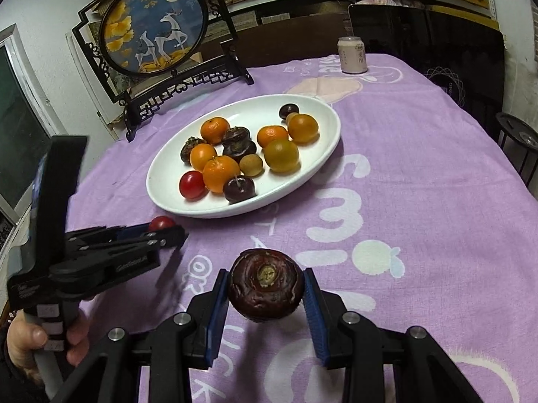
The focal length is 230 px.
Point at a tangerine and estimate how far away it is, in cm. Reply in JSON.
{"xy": [219, 169], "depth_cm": 22.7}
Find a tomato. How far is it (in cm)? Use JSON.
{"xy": [193, 188], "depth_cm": 23.9}
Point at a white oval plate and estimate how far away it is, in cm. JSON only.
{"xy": [255, 112], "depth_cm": 34.9}
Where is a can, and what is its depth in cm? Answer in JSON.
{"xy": [352, 54], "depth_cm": 39.5}
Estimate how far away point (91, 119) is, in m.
1.065
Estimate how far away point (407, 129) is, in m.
0.243
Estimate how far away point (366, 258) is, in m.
0.161
